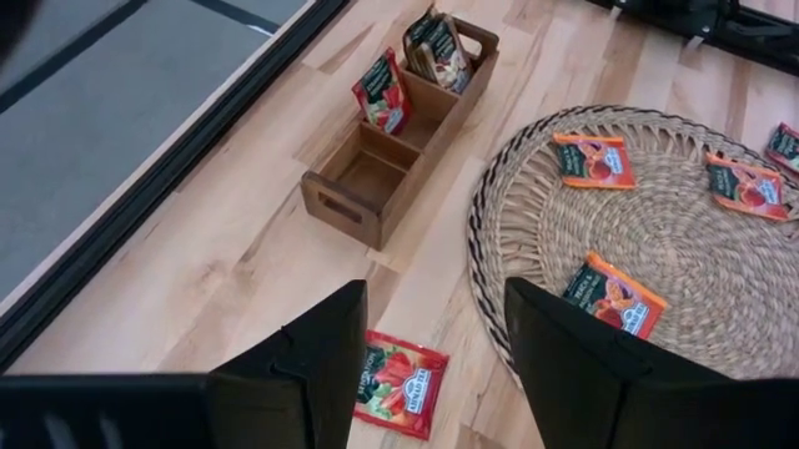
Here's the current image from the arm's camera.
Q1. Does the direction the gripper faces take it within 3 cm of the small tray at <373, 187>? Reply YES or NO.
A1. NO

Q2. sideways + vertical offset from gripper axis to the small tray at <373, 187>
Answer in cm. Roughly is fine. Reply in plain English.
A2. The gripper should go 4 cm left and 4 cm down.

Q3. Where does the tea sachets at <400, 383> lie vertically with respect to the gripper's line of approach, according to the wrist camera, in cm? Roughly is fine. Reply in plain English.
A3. Target offset 16 cm down.

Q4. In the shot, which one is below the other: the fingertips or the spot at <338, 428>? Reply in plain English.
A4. In the shot, the spot at <338, 428> is below the fingertips.

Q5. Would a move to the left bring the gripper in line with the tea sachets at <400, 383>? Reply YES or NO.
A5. YES

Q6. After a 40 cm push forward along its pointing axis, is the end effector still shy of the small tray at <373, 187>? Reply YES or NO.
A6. NO

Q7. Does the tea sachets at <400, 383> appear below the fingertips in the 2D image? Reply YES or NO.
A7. YES.

